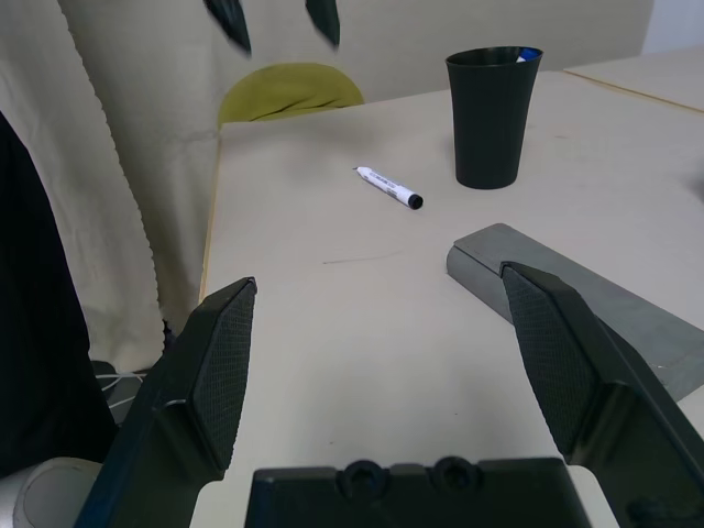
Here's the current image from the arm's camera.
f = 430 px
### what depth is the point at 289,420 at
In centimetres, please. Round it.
About 24cm

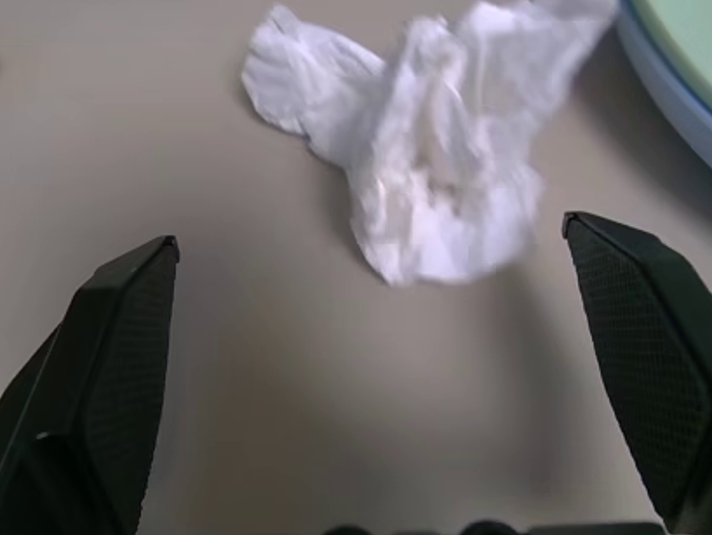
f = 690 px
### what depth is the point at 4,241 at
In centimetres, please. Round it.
About 15cm

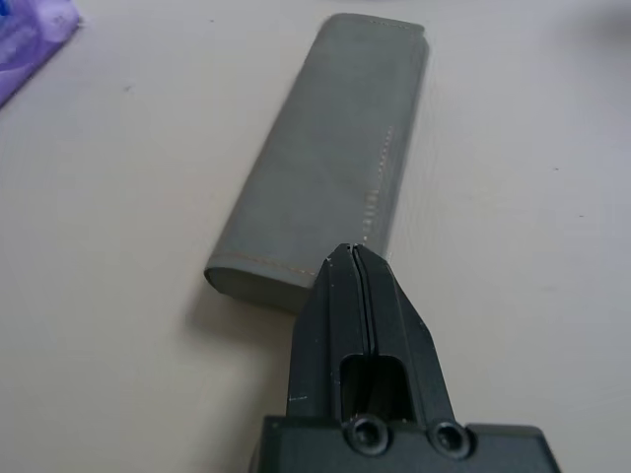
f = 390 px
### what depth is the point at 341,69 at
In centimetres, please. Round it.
About 18cm

